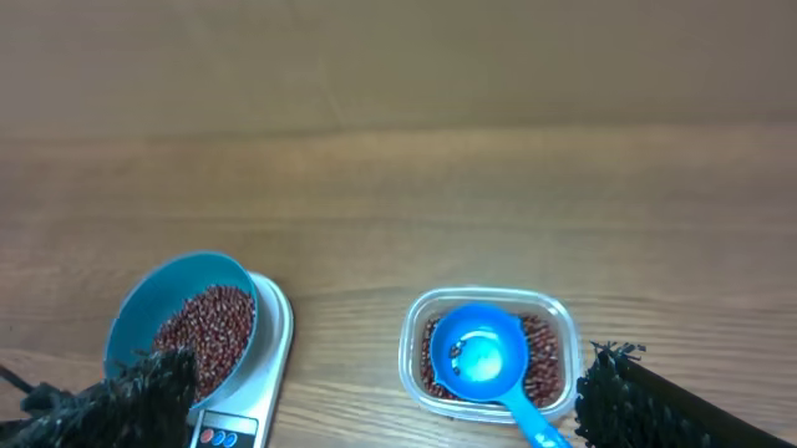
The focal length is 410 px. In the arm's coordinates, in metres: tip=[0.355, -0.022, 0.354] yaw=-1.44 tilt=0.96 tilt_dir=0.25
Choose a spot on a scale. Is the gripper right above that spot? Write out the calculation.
Scale: at (228, 424)
Spot straight below the gripper: (454, 435)
Gap right in the image: about -0.238 m
Gap up in the image: about 0.008 m
Image right, in the arm's axes = (cos(yaw), sin(yaw)) = (cos(-1.44), sin(-1.44)) = (0.130, -0.991)
Image up, in the arm's axes = (-sin(yaw), cos(yaw)) = (0.991, 0.130)
Move = gap right * image right + gap up * image up = -0.238 * (0.130, -0.991) + 0.008 * (0.991, 0.130) = (-0.023, 0.237) m
New position = tip + move = (0.355, -0.022) + (-0.023, 0.237) = (0.332, 0.215) m
Distance to move = sqrt((-0.023)^2 + 0.237^2) = 0.238 m
Lined up (within 0.02 m)? 0.238 >= 0.02, so no
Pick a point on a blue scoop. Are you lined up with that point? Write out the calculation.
Blue scoop: at (480, 355)
Spot straight below the gripper: (454, 435)
Gap right in the image: about 0.031 m
Gap up in the image: about 0.070 m
Image right, in the arm's axes = (cos(yaw), sin(yaw)) = (cos(-1.44), sin(-1.44)) = (0.130, -0.991)
Image up, in the arm's axes = (-sin(yaw), cos(yaw)) = (0.991, 0.130)
Move = gap right * image right + gap up * image up = 0.031 * (0.130, -0.991) + 0.070 * (0.991, 0.130) = (0.073, -0.022) m
New position = tip + move = (0.355, -0.022) + (0.073, -0.022) = (0.428, -0.044) m
Distance to move = sqrt(0.073^2 + (-0.022)^2) = 0.076 m
Lined up (within 0.02 m)? 0.076 >= 0.02, so no
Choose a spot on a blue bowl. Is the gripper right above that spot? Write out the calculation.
Blue bowl: at (194, 271)
Spot straight below the gripper: (454, 435)
Gap right in the image: about -0.280 m
Gap up in the image: about 0.162 m
Image right, in the arm's axes = (cos(yaw), sin(yaw)) = (cos(-1.44), sin(-1.44)) = (0.130, -0.991)
Image up, in the arm's axes = (-sin(yaw), cos(yaw)) = (0.991, 0.130)
Move = gap right * image right + gap up * image up = -0.280 * (0.130, -0.991) + 0.162 * (0.991, 0.130) = (0.124, 0.299) m
New position = tip + move = (0.355, -0.022) + (0.124, 0.299) = (0.479, 0.277) m
Distance to move = sqrt(0.124^2 + 0.299^2) = 0.324 m
Lined up (within 0.02 m)? 0.324 >= 0.02, so no
